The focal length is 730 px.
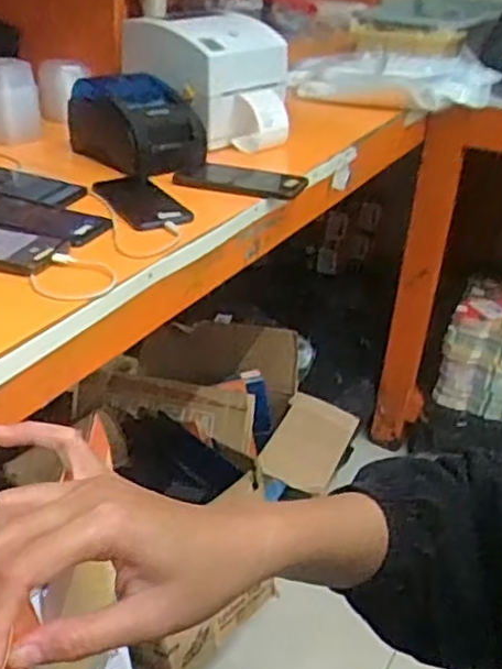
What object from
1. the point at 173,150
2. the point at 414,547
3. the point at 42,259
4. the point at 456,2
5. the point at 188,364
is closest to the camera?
the point at 414,547

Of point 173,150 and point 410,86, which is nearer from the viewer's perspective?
point 173,150

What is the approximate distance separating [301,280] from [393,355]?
2.008ft

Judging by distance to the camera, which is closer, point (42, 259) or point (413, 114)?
point (42, 259)

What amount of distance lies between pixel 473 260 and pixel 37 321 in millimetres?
1297

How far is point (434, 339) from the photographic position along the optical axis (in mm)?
1912

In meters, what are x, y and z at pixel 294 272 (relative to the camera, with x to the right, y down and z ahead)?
(0.134, -0.191, 2.342)

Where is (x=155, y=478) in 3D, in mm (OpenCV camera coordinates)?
(-162, 245, 1222)

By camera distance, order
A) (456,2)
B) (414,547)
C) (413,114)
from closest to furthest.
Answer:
(414,547), (413,114), (456,2)

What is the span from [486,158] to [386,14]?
440 millimetres

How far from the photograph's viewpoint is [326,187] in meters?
1.166

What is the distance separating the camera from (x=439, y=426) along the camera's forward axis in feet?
5.848

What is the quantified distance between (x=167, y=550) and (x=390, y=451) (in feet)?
5.206

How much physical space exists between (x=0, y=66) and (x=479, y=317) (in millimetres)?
1072

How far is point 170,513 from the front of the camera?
1.016ft

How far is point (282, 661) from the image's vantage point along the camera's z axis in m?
0.449

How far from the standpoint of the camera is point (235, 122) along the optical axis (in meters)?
1.155

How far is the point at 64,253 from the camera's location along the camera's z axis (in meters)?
0.786

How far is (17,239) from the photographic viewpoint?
0.809 m

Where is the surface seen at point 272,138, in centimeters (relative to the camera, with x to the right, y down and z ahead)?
(3.1, -30.0, 116.6)

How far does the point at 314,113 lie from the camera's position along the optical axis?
1329mm

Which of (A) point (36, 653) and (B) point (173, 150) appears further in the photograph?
(B) point (173, 150)
